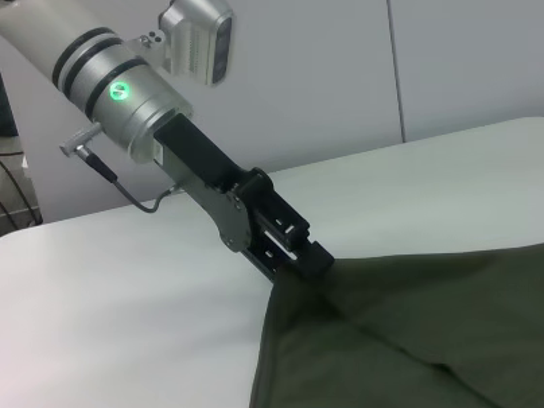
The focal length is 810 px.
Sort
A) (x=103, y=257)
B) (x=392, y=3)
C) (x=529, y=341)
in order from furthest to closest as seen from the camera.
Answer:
(x=392, y=3) → (x=103, y=257) → (x=529, y=341)

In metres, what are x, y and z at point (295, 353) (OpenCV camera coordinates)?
(0.015, 0.095, 0.523)

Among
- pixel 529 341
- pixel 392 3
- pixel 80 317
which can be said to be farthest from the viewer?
pixel 392 3

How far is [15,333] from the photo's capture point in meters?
0.631

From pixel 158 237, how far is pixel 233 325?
0.203 m

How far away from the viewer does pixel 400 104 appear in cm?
91.8

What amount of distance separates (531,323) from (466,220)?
19.2 cm

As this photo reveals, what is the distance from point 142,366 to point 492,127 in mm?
519

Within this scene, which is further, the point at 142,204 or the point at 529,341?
the point at 142,204

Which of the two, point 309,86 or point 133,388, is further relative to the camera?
point 309,86

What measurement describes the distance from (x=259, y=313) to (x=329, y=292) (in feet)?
0.183

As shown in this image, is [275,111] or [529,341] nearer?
[529,341]

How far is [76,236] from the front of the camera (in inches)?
31.64

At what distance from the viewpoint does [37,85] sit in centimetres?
85.0

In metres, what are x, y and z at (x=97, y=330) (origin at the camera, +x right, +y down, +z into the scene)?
(-0.127, 0.092, 0.614)

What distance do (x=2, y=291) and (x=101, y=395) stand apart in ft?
0.719

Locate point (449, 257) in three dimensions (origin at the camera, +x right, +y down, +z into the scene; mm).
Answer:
(127, 39, 579)

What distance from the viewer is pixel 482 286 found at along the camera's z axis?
21.60 inches

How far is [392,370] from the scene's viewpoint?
481 mm

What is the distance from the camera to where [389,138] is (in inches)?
36.65

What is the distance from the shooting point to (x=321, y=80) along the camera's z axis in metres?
0.892

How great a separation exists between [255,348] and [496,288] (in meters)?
0.166

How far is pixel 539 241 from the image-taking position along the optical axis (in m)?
0.618
